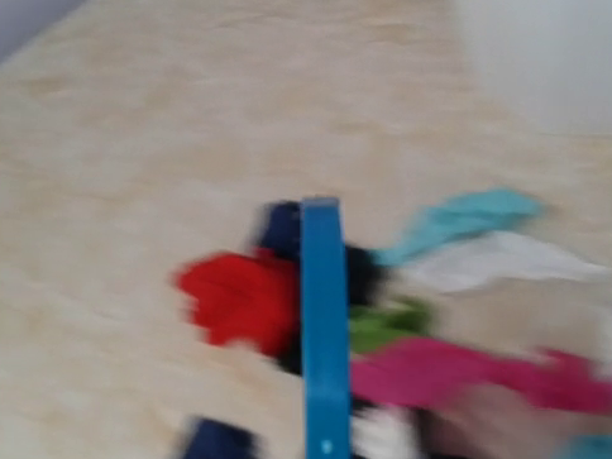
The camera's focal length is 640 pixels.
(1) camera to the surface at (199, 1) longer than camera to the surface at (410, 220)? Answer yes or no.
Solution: yes
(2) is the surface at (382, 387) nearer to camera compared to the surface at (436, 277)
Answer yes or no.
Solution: yes
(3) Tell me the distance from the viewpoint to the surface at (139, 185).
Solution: Its depth is about 0.453 m.
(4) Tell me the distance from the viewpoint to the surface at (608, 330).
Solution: That's 0.308 m.
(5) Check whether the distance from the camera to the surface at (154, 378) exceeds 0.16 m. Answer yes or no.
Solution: yes
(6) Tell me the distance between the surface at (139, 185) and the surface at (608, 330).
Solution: ~0.321 m
